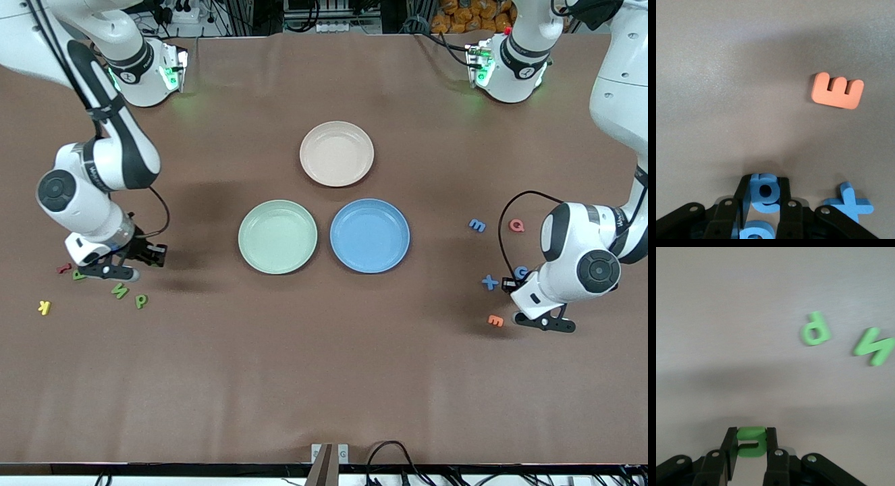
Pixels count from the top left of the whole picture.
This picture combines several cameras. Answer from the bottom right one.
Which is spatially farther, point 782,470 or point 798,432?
point 798,432

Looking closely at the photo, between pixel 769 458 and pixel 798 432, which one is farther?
pixel 798 432

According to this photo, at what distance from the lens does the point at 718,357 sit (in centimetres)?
20.9

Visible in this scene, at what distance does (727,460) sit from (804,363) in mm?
124

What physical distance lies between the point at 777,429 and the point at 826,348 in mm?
104

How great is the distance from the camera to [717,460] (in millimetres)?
108

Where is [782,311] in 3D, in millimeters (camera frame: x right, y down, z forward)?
(7, -57, 203)

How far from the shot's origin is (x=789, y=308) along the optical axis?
0.203 meters

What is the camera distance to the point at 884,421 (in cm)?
21.1

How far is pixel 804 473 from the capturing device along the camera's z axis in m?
0.106

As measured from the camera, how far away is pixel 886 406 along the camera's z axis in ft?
0.687

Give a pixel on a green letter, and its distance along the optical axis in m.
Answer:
(760, 440), 0.147 m

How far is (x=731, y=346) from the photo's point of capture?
0.681 ft

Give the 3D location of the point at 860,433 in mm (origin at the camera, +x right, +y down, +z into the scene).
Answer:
(92, 73, 212)

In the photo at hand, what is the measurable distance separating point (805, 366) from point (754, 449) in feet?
0.328

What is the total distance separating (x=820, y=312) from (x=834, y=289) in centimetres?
2.8

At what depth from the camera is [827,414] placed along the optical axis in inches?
8.32

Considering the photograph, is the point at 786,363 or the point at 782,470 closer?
the point at 782,470
